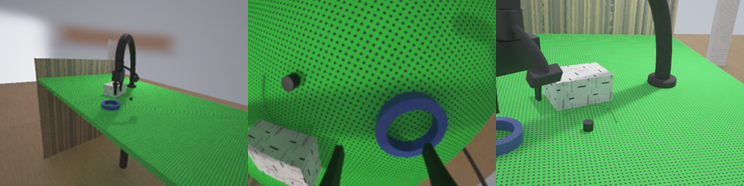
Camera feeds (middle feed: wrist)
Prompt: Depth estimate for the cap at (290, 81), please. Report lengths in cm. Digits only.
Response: 14.5

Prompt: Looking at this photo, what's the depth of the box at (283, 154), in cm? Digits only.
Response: 14.9

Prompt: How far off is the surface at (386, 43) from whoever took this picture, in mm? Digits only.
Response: 143

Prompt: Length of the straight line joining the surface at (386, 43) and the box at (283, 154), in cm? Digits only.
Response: 22.0

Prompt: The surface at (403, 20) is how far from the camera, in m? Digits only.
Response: 0.131

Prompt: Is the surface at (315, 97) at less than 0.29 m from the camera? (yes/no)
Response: Yes.

